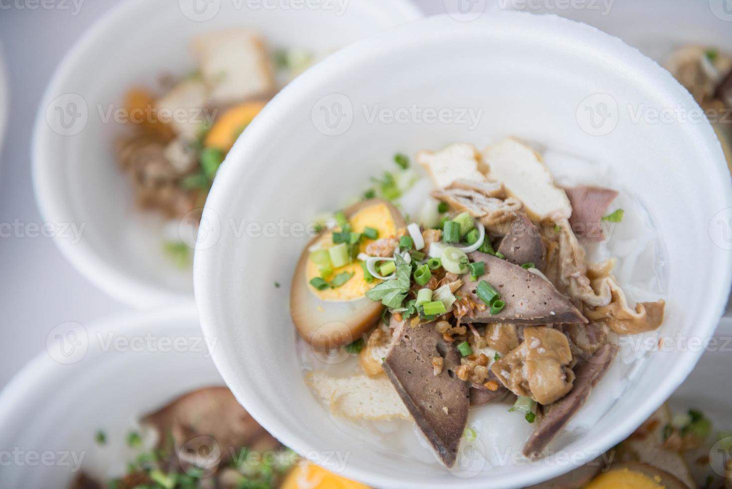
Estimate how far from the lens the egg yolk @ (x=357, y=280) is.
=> Looks like 25.5 centimeters.
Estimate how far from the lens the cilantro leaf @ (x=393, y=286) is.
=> Looks like 24.1 centimeters.
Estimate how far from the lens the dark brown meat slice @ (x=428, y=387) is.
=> Looks like 23.7 centimeters.
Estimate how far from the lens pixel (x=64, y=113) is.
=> Looks like 33.1 centimeters.
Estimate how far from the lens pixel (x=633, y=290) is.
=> Looks like 25.0 centimeters.
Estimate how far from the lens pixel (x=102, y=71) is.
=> Looks like 34.1 centimeters.
